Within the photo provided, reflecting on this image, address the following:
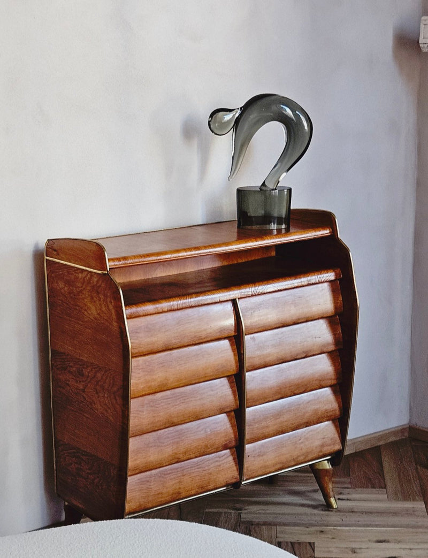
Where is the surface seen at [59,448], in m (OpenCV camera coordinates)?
(-0.47, 0.52, 2.17)

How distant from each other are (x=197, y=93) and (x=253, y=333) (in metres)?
0.83

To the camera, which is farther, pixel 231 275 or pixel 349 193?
pixel 349 193

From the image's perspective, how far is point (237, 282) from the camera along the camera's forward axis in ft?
7.15

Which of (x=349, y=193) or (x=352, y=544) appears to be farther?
(x=349, y=193)

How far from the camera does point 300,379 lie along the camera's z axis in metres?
2.26

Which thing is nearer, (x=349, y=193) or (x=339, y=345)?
(x=339, y=345)

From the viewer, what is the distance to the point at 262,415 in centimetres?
219

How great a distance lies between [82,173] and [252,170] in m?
0.66

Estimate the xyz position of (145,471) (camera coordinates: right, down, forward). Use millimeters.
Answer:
(-191, 536, 1970)

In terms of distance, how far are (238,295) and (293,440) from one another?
552 mm

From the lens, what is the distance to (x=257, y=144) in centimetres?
253

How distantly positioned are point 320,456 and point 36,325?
1030 mm

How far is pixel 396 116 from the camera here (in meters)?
2.82

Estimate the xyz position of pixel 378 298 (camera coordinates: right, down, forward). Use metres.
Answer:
(0.68, 0.08, 2.91)

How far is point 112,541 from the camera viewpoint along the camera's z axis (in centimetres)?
121

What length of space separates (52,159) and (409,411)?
6.26 feet

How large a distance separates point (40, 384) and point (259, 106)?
3.63ft

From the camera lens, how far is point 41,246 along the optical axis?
213 centimetres

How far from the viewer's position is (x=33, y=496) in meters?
2.24

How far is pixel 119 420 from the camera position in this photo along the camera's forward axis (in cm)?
187
